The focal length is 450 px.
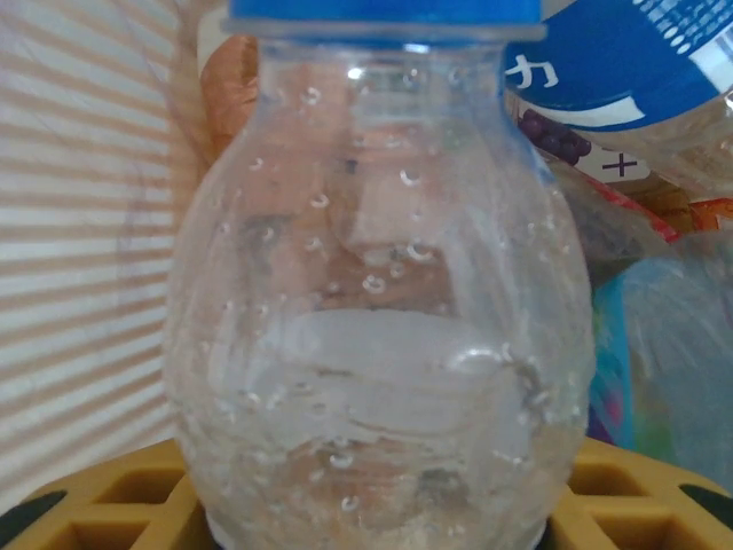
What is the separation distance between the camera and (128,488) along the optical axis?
0.069 metres

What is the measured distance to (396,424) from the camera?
4.6 centimetres

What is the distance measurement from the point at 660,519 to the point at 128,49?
1.180 feet

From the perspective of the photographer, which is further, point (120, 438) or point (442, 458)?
point (120, 438)

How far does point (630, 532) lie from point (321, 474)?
0.145ft

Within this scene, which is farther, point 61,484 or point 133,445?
point 133,445

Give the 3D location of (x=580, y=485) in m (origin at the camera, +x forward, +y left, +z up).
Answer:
(0.071, -0.035, -0.034)

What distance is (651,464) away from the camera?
0.068 metres

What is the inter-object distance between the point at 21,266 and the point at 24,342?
4.3 cm

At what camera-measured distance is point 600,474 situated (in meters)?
0.070

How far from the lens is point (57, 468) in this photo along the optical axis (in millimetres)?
275

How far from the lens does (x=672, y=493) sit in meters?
0.060

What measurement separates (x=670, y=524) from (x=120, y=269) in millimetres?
331

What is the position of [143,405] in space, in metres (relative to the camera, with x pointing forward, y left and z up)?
(0.343, 0.169, -0.103)

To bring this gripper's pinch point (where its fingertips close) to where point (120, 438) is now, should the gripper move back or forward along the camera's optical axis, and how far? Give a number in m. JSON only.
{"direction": "forward", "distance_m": 0.230}

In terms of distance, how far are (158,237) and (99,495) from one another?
306 millimetres

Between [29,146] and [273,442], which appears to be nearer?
[273,442]

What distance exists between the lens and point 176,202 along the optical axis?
0.351 meters

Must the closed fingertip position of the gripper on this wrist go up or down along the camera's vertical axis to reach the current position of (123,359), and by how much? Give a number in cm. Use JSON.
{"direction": "down", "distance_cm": 2.9}

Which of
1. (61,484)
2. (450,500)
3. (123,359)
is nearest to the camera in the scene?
(450,500)

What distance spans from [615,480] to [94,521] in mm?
75

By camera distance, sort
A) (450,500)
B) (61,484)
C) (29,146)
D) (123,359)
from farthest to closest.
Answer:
(123,359) → (29,146) → (61,484) → (450,500)

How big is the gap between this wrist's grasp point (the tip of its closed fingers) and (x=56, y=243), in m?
0.256

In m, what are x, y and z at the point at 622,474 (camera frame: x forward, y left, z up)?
(0.066, -0.039, -0.030)

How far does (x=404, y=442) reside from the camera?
0.149ft

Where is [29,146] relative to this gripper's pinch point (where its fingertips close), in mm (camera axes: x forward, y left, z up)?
(151, 185, 104)

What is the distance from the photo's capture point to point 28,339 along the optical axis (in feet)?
0.827
